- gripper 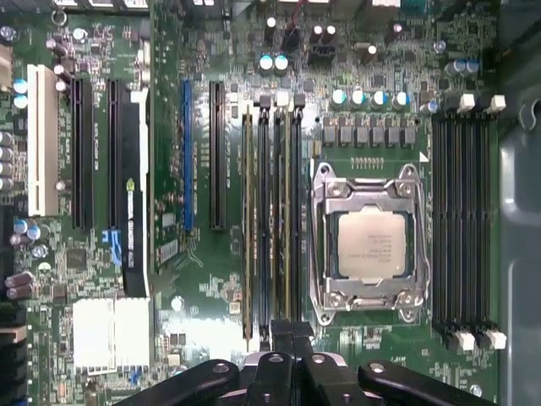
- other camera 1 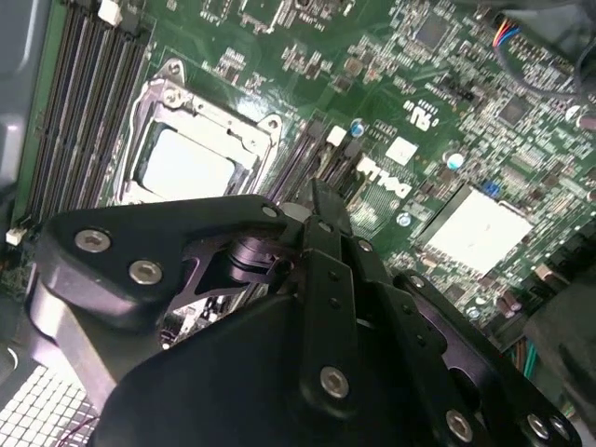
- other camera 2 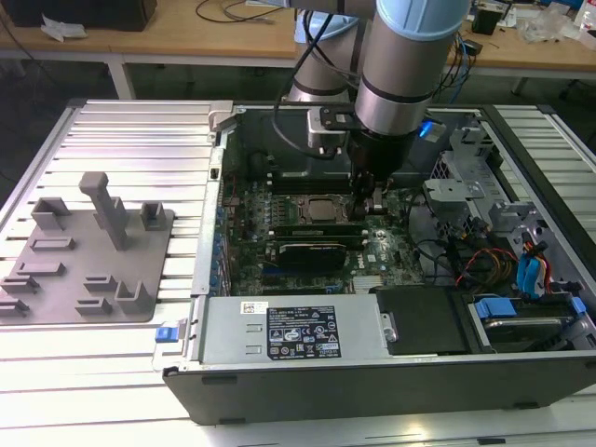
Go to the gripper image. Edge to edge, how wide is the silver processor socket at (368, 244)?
approximately 44 mm
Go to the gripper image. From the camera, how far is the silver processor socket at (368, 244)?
approximately 209 mm
